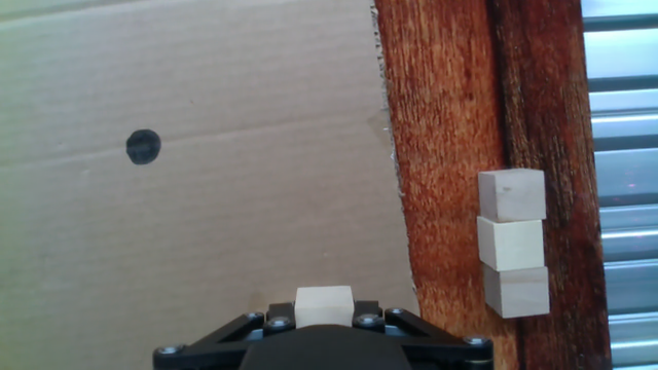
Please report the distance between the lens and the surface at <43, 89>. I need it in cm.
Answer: The depth is 28.9 cm.
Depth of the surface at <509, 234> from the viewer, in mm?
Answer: I'd estimate 285 mm.
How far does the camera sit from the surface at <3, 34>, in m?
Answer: It's roughly 0.285 m from the lens.
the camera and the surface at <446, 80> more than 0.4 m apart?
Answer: Nope
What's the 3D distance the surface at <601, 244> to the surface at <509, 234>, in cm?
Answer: About 8.4 cm.
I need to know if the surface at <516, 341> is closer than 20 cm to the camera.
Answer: Nope
